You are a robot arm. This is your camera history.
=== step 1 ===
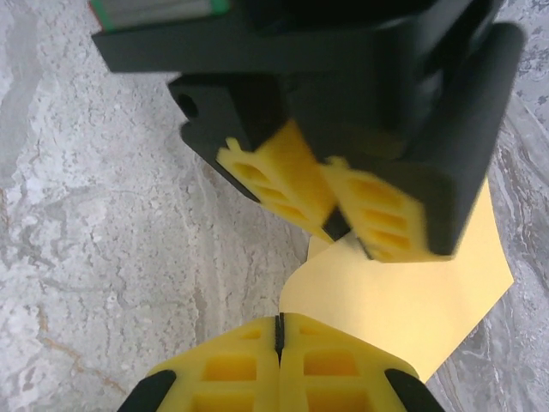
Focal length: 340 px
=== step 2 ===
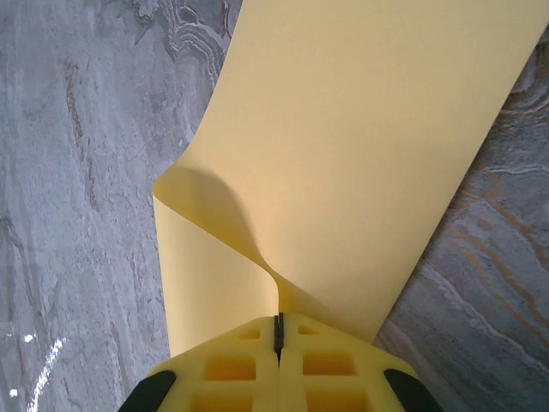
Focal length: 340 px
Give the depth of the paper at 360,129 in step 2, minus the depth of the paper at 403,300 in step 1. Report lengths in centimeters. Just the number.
-4.9
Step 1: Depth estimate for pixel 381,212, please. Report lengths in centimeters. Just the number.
7.5
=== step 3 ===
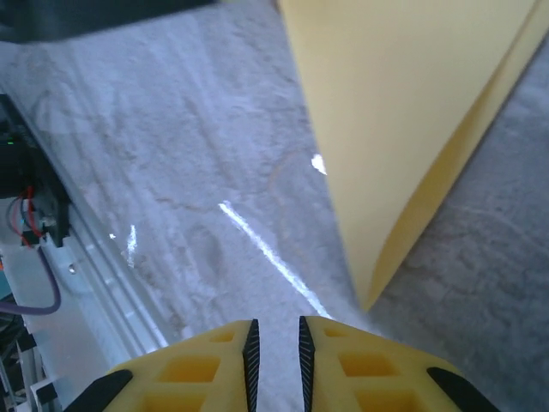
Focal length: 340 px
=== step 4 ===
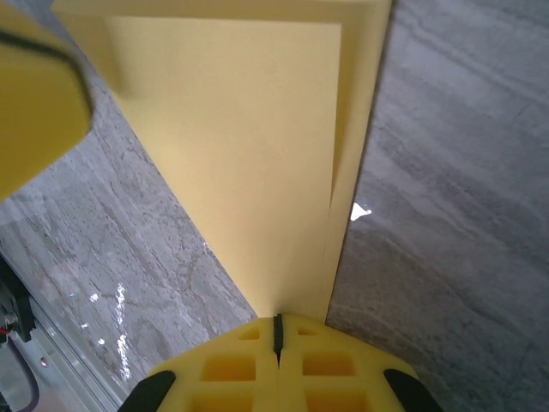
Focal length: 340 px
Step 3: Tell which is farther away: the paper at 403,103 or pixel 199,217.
pixel 199,217
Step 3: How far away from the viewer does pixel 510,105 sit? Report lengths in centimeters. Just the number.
6.5
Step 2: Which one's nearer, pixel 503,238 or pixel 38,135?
pixel 503,238
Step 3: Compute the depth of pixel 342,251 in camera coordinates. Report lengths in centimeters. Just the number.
10.1
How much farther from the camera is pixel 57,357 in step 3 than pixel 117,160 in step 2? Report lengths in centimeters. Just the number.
36.2
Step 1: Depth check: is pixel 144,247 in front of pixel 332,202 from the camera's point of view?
no
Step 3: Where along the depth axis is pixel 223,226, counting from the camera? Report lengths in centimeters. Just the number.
14.0
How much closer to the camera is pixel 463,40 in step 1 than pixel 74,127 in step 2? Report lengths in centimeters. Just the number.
14.9
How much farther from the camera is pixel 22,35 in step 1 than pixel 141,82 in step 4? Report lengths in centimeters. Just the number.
8.1
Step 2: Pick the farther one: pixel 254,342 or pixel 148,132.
pixel 148,132
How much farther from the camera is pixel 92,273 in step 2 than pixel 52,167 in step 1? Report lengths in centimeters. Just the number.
2.4
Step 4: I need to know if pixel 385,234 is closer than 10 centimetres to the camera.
yes
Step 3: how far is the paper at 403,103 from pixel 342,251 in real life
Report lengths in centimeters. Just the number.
4.5
